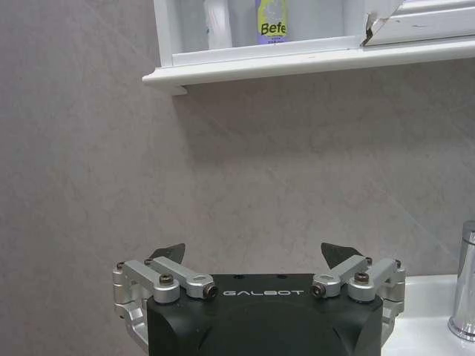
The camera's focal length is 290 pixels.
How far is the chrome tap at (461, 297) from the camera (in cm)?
48.3
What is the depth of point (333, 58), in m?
0.378
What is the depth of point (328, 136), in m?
0.513
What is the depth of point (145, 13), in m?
0.500
